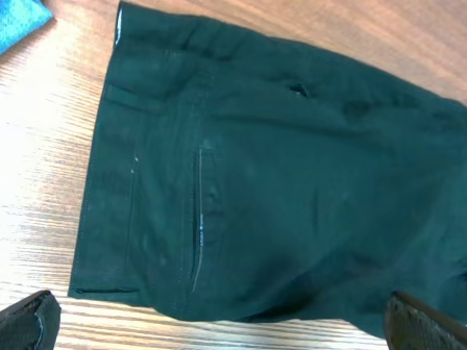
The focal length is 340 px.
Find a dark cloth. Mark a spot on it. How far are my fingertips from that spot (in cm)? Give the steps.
Where the fingertips would meet: at (220, 308), depth: about 9.5 cm
Dark cloth: at (284, 203), depth: about 32.4 cm
Forward = object depth - fingertip depth = 32.4 - 9.5 = 22.9 cm
Right of the fingertips: about 5.8 cm
Down from the fingertips: about -1.9 cm
Total distance = sqrt(forward^2 + right^2 + down^2) = sqrt(22.9^2 + 5.8^2 + (-1.9)^2) = 23.7 cm
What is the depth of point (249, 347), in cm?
34.9
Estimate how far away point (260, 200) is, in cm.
31.4
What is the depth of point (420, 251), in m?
0.423
